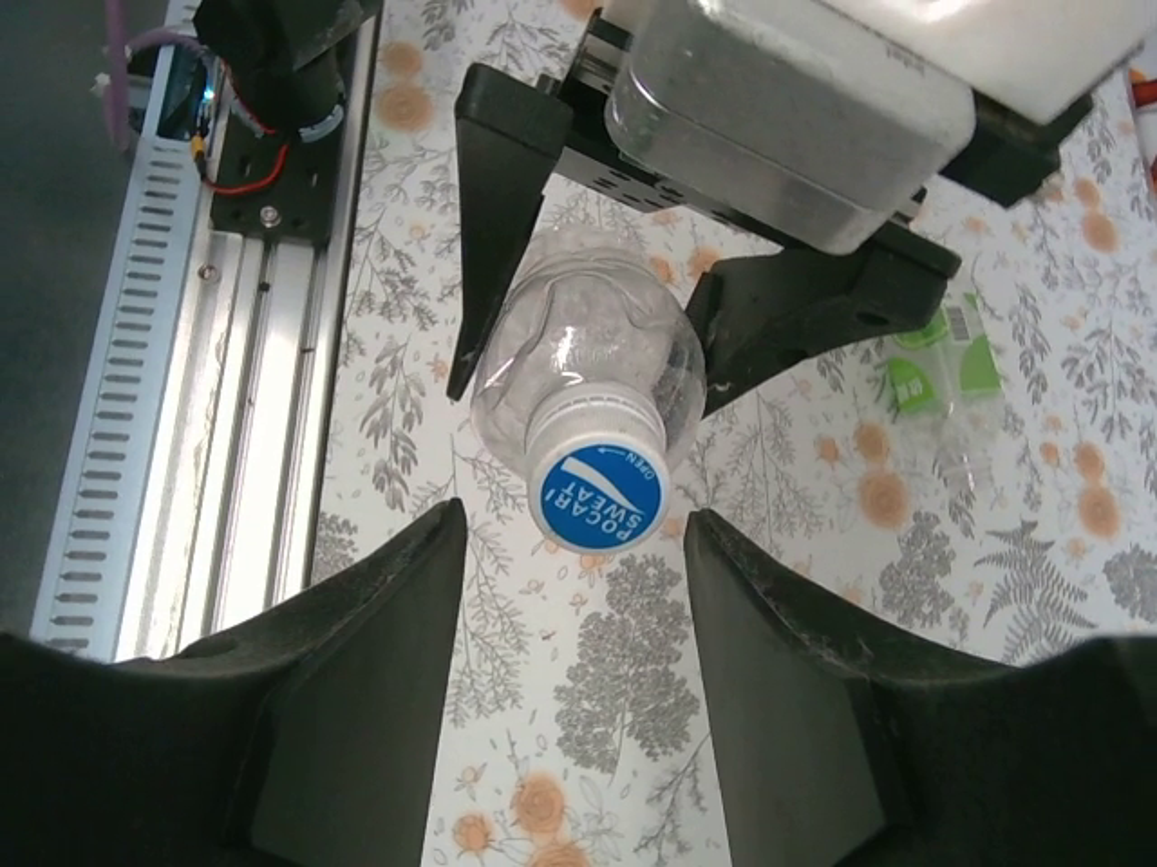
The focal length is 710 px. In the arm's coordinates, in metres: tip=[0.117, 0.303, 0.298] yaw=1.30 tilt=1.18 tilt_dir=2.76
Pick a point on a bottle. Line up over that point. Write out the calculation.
Bottle: at (588, 387)
Spot straight below the gripper: (573, 521)
Offset right in the picture ≈ 0.001 m
Offset up in the picture ≈ 0.029 m
Picture right, in the arm's axes = (cos(yaw), sin(yaw)) = (cos(1.30), sin(1.30)) = (0.267, 0.964)
Picture up, in the arm's axes = (-sin(yaw), cos(yaw)) = (-0.964, 0.267)
Move = offset right × picture right + offset up × picture up = 0.001 × (0.267, 0.964) + 0.029 × (-0.964, 0.267) = (-0.028, 0.009) m
Target = tip + move = (0.117, 0.303) + (-0.028, 0.009) = (0.089, 0.312) m
Distance to move = √((-0.028)² + 0.009²) = 0.029 m
Lined up before moving (within 0.02 m)? 0.029 ≥ 0.02, so no
